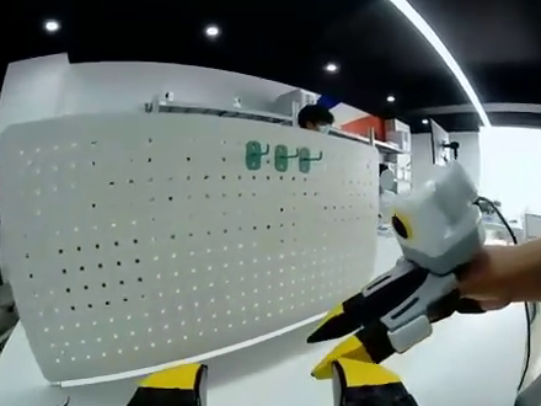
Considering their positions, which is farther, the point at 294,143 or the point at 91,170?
the point at 294,143

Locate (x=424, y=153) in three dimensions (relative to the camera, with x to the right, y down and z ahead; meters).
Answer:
(3.376, -1.213, 4.960)

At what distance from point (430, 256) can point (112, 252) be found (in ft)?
1.123

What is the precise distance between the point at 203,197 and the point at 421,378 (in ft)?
1.369

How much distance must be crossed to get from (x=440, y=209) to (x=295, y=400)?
11.12 inches

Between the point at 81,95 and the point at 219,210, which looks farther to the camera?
the point at 81,95

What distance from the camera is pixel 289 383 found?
0.975 ft

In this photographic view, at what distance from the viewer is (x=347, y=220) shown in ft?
1.732

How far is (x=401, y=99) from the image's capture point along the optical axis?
4.033 meters

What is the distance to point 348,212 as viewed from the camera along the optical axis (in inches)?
20.80

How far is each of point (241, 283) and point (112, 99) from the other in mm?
2730

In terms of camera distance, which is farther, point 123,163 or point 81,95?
point 81,95

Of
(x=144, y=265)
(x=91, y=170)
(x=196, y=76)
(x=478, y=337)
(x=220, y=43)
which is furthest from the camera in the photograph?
(x=196, y=76)

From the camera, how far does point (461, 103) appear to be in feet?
12.438

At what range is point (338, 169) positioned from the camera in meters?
0.505

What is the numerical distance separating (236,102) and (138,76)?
1172 mm

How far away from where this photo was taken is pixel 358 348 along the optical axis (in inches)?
6.68

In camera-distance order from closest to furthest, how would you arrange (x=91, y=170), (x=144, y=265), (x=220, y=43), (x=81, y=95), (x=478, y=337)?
(x=91, y=170), (x=144, y=265), (x=478, y=337), (x=81, y=95), (x=220, y=43)

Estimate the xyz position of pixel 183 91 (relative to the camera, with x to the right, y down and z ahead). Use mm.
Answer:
(-968, -1304, 2679)

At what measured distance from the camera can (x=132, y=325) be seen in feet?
0.957

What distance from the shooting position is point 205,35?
93.48 inches

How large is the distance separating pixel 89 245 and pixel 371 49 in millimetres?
3635

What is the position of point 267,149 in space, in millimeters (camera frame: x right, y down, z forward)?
(-5, -85, 407)
